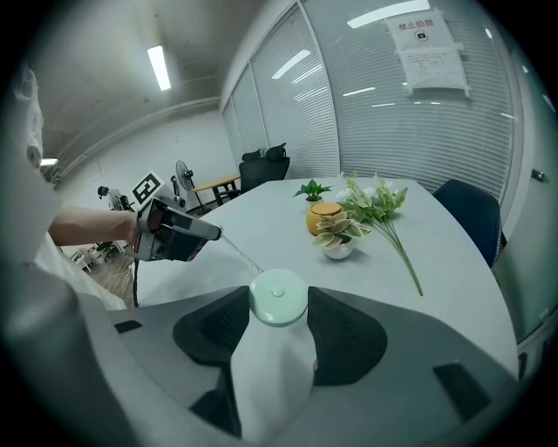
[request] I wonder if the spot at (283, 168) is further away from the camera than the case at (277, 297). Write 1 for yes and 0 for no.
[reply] 1
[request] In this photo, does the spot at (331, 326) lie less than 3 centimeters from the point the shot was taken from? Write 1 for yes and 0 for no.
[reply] 0
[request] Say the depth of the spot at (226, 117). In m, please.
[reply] 2.712 meters
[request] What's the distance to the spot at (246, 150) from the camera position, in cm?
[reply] 245.4 centimeters
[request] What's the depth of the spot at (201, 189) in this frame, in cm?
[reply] 184.6 centimeters
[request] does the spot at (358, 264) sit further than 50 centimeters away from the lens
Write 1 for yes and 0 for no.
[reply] 0
